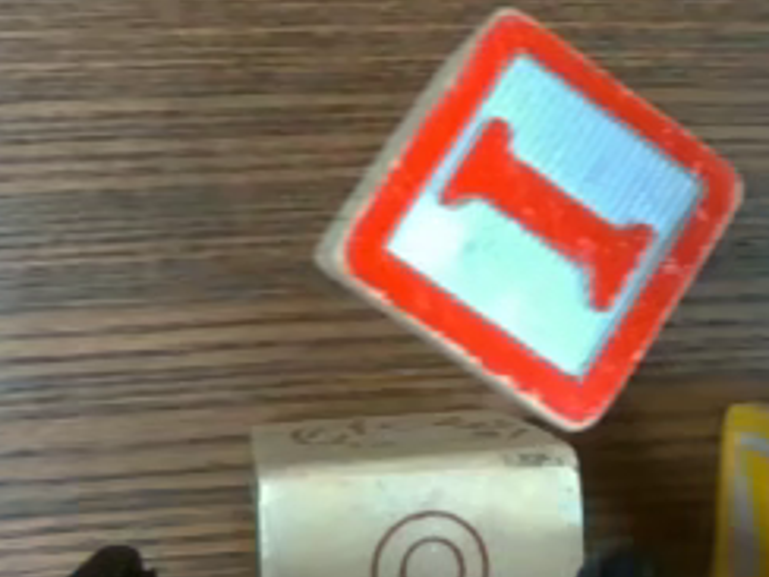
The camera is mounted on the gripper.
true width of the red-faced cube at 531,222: 31 mm
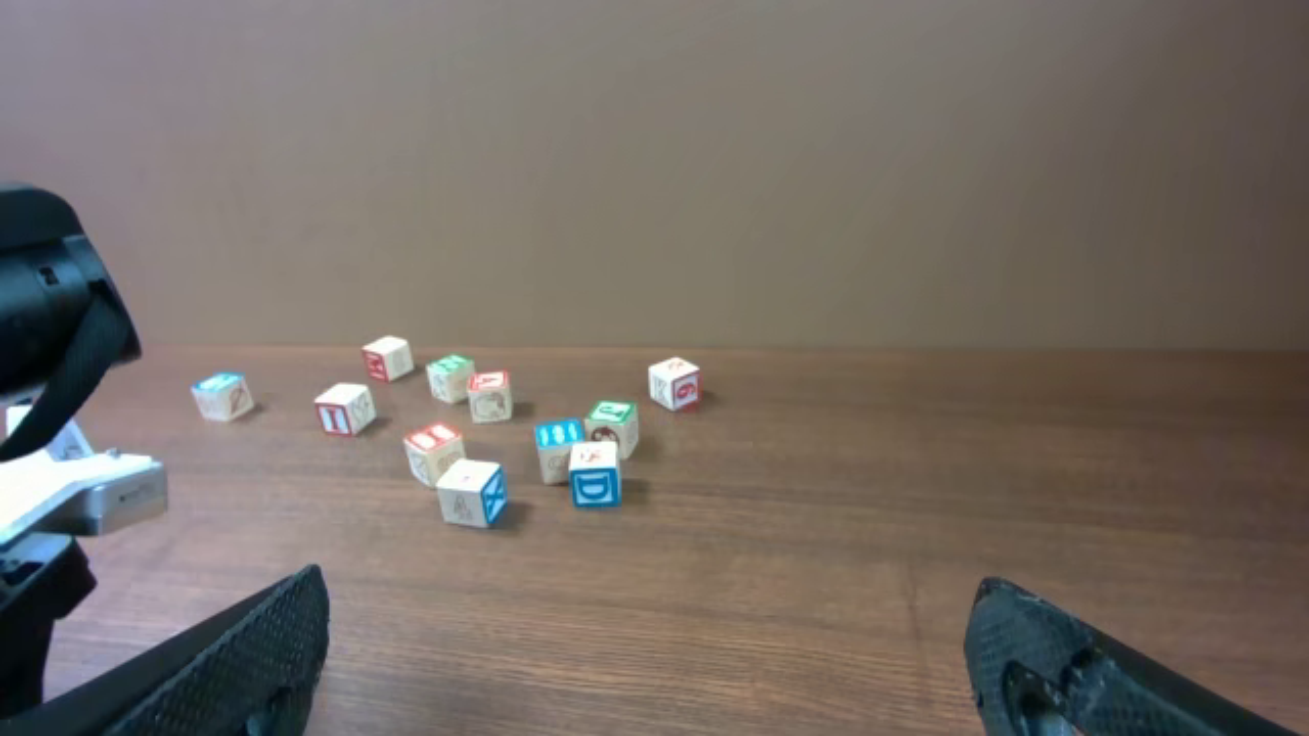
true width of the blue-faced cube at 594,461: 32 mm
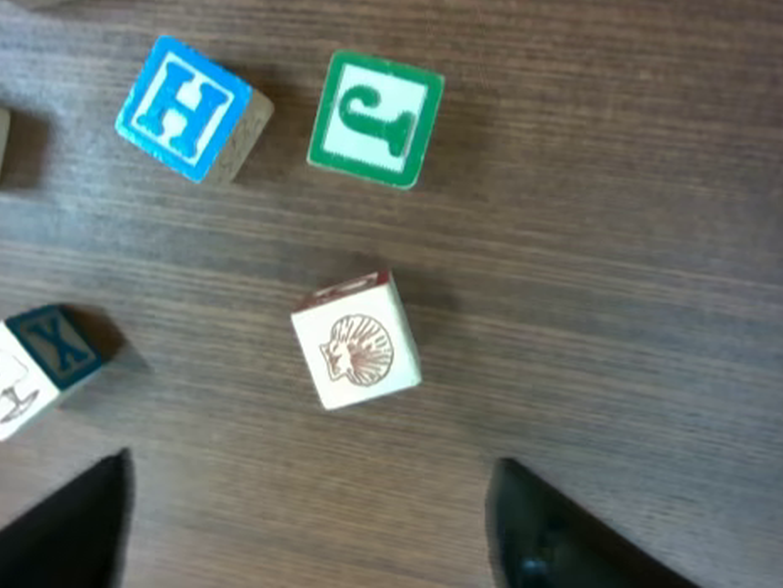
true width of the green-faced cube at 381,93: 30 mm
